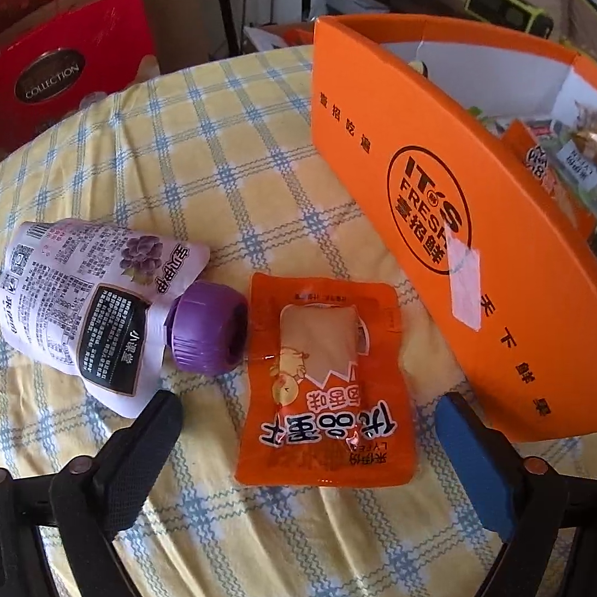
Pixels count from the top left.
the purple cap located at column 205, row 323 is the destination; in depth from the camera, the orange box located at column 557, row 358 goes farther
The position of the orange snack packet located at column 330, row 417, relative to the purple cap located at column 205, row 323 in the camera's left/right, up/down and forward/back directions, is 39 millimetres to the right, 31 millimetres down and 5 millimetres forward.
The orange box located at column 557, row 358, as compared with the purple cap located at column 205, row 323, is found further to the right in the image.
